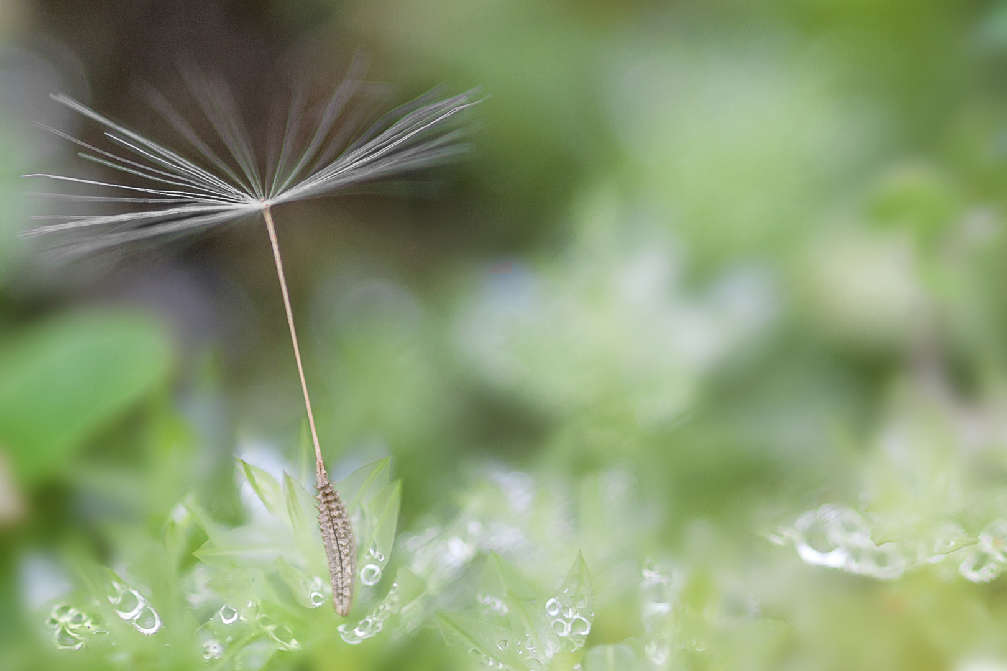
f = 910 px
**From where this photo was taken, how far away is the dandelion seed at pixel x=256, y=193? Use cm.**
2.5 cm.

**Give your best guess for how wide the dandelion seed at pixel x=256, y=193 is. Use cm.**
1.2 cm.

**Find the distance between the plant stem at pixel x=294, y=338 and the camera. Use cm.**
2.0 cm.

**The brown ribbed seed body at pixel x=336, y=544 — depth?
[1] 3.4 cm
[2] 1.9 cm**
2

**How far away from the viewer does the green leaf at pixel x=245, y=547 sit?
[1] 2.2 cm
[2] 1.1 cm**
1

